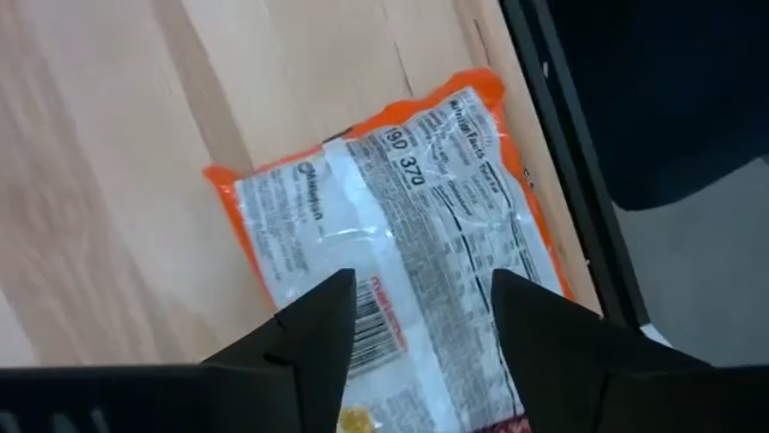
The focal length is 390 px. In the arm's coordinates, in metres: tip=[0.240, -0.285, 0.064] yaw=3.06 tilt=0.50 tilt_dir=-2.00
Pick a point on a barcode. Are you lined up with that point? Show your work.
Barcode: pixel (375, 347)
Spot straight below the gripper: (400, 282)
Gap right in the picture ≈ -0.008 m
Gap up in the picture ≈ -0.023 m
Picture right, in the arm's axes = (cos(yaw), sin(yaw)) = (cos(3.06), sin(3.06)) = (-0.997, 0.082)
Picture up, in the arm's axes = (-sin(yaw), cos(yaw)) = (-0.082, -0.997)
Move = gap right × picture right + gap up × picture up = -0.008 × (-0.997, 0.082) + (-0.023) × (-0.082, -0.997) = (0.010, 0.022) m
Target = tip + move = (0.240, -0.285) + (0.010, 0.022) = (0.250, -0.263) m
Distance to move = √(0.010² + 0.022²) = 0.024 m
Lined up (within 0.02 m)? 0.024 ≥ 0.02, so no
